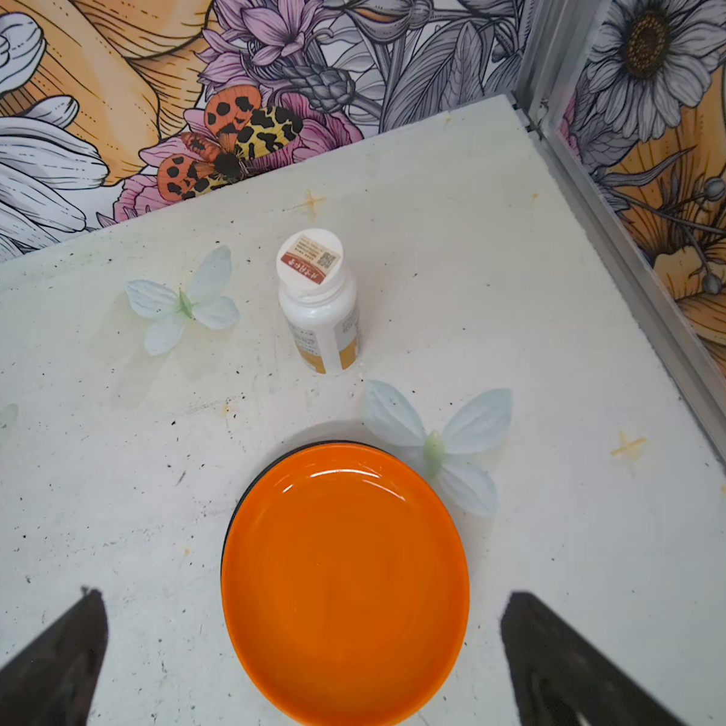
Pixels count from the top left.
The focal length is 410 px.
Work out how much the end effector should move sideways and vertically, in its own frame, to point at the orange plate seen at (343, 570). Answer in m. Right by 0.027 meters; down by 0.135 meters.
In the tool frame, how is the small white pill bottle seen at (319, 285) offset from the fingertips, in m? Right by 0.010 meters; up by 0.032 meters; forward by 0.160 meters.
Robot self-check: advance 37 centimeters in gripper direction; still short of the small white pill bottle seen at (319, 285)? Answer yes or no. No.
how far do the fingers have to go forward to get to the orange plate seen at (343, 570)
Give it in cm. About 12.6 centimeters.
